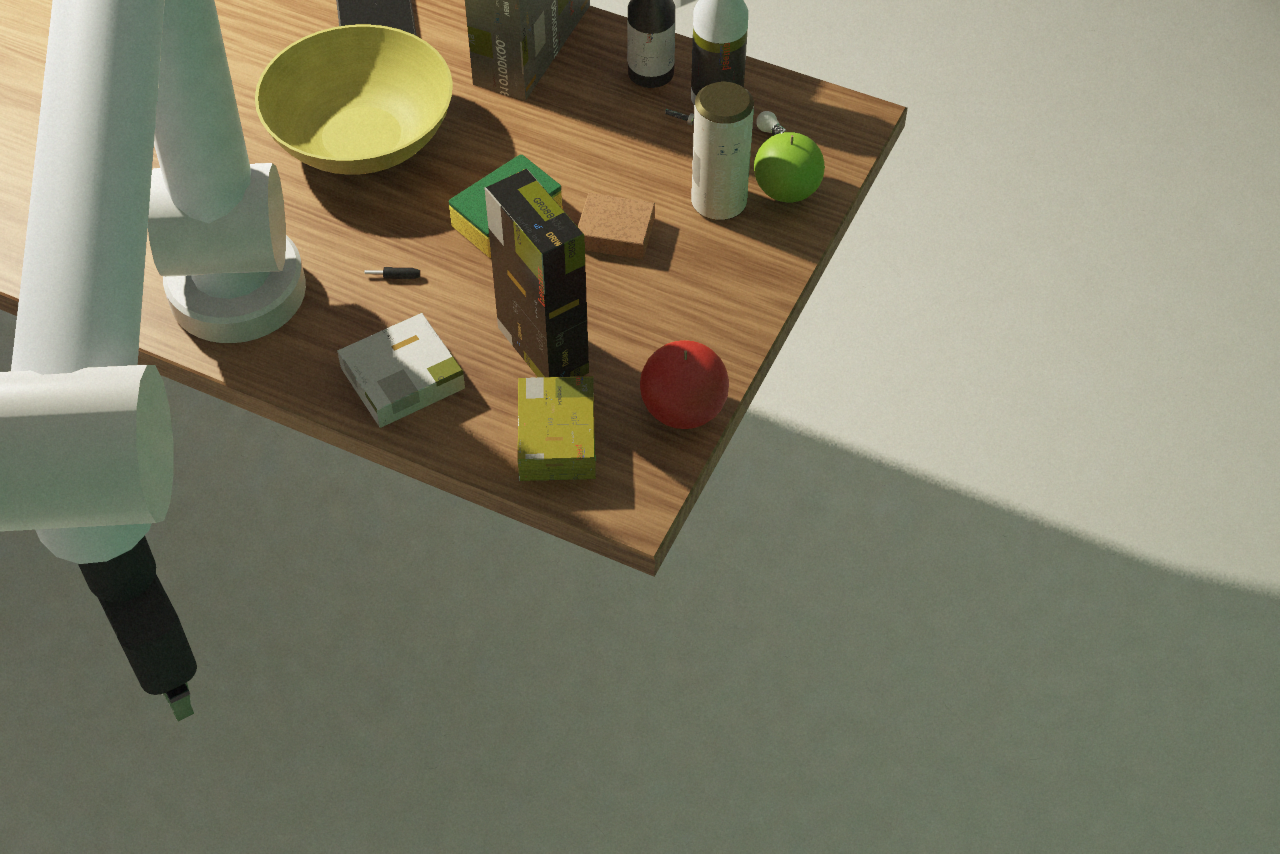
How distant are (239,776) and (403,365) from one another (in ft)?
2.80

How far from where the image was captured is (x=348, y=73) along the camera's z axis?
1.78 m

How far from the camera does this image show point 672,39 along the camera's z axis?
1.77 m

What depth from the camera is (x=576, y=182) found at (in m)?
1.73

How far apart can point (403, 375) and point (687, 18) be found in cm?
164.3

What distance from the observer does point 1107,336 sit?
2619 millimetres

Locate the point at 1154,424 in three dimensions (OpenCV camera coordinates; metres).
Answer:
(0.727, -0.004, 2.524)

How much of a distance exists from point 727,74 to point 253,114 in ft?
1.55

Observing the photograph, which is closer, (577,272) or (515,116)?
(577,272)

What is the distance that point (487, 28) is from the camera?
1.74m

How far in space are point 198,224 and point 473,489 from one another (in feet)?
1.06

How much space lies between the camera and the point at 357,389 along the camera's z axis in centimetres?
156.3

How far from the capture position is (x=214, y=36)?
1.41m

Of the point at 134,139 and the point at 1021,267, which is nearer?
the point at 134,139

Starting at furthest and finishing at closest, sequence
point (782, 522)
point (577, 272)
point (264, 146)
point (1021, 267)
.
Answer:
point (1021, 267)
point (782, 522)
point (264, 146)
point (577, 272)

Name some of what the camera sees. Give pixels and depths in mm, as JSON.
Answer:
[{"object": "can", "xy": [721, 150], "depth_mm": 1617}]

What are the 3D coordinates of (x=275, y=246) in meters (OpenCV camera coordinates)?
(-0.315, -0.156, 1.546)

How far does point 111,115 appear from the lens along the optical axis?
112.8 cm
